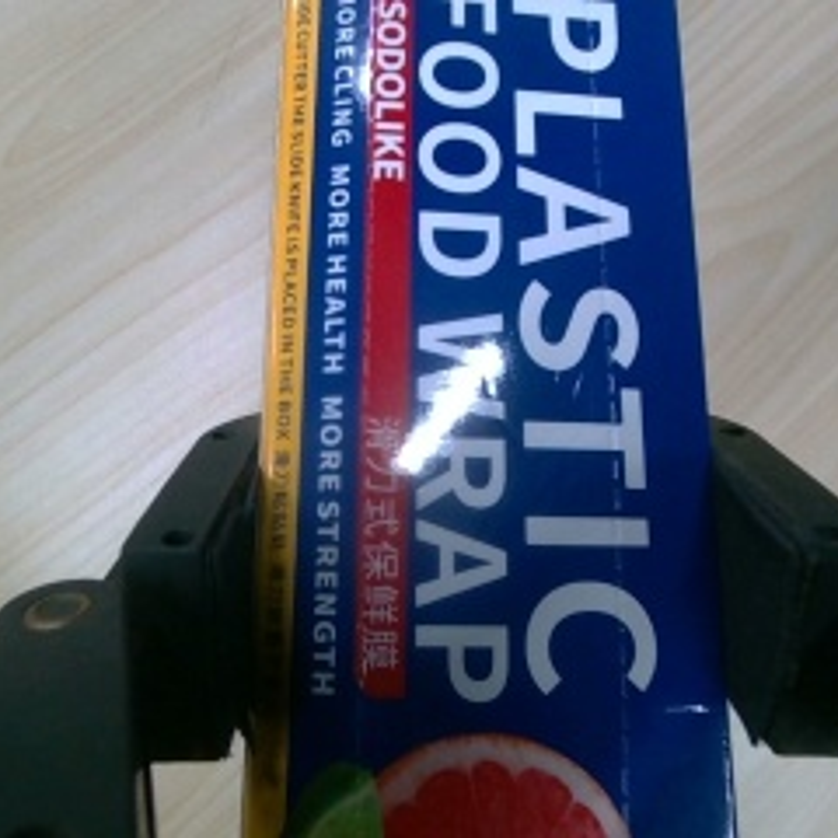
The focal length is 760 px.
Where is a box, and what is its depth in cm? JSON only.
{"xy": [494, 703], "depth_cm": 8.0}
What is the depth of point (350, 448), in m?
0.088
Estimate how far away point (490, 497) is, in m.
0.087
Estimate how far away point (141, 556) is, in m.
0.069
